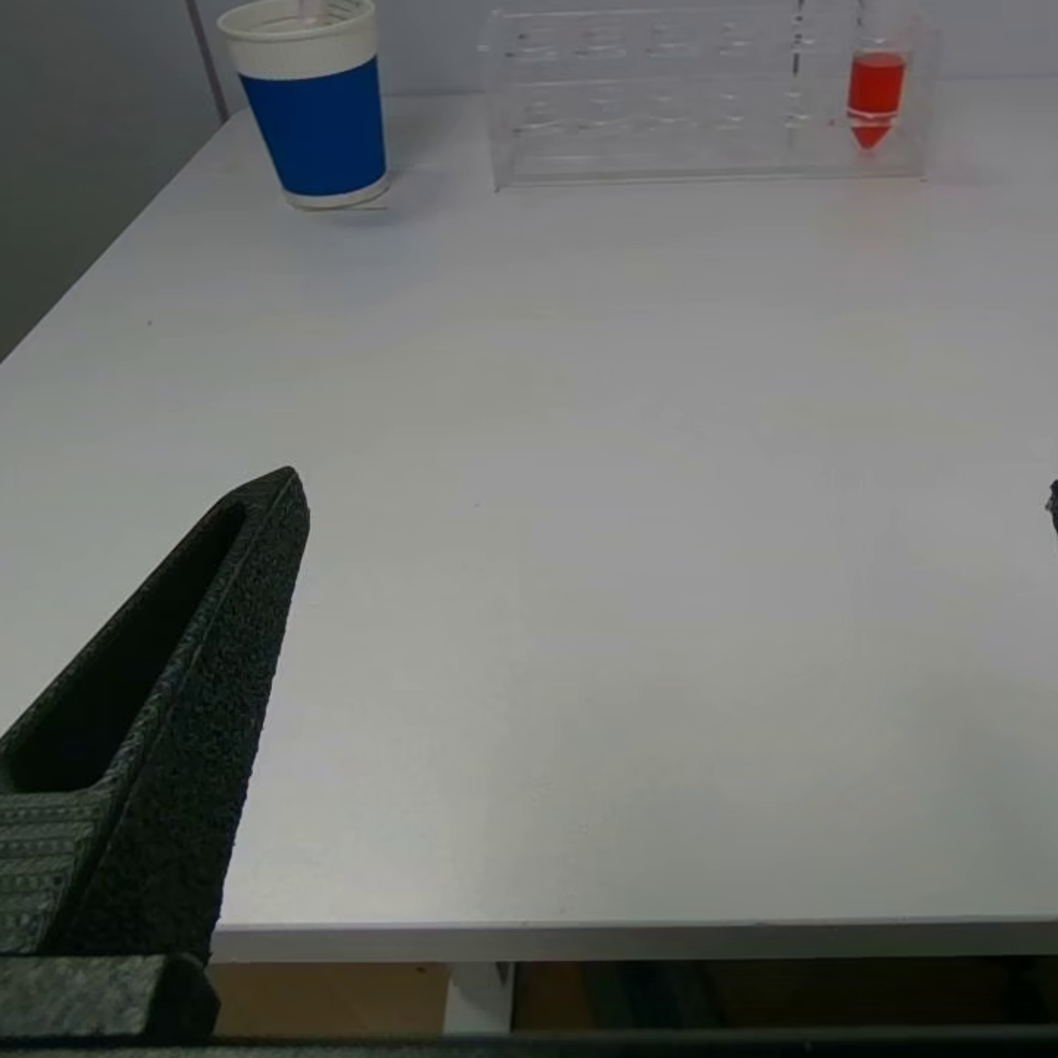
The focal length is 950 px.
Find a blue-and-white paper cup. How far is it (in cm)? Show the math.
Pixel: (303, 60)
Endpoints: (251, 107), (380, 97)
Size in the image = √((380 − 251)² + (107 − 97)²) = 129 px
Actual size ≈ 6.6 cm
Distance from the camera = focal length × actual size / size in the image = 950 × 6.6 / 129 = 48.6 cm
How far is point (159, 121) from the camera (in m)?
0.762
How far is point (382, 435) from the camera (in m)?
0.356
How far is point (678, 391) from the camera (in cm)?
36.8
